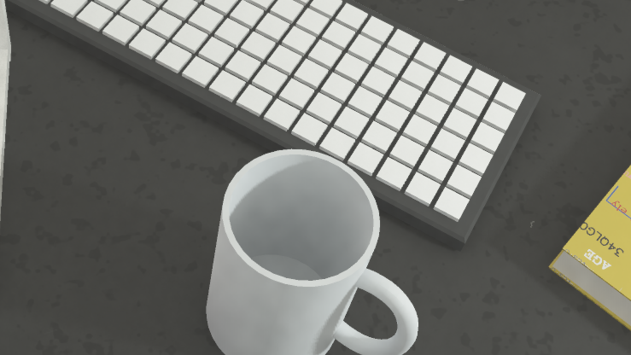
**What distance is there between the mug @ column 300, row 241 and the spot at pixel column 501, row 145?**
About 15.2 centimetres apart.

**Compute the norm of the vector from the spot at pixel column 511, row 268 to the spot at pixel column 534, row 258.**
~1.7 centimetres

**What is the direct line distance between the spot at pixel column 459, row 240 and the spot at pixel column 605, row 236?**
roughly 8.5 centimetres

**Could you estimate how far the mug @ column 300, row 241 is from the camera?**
It's about 54.3 centimetres away.

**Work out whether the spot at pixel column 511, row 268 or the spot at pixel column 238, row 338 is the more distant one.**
Looks like the spot at pixel column 511, row 268.

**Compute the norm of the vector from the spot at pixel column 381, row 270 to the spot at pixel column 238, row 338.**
About 10.7 centimetres.

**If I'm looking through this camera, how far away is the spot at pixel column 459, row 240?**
57.5 centimetres.

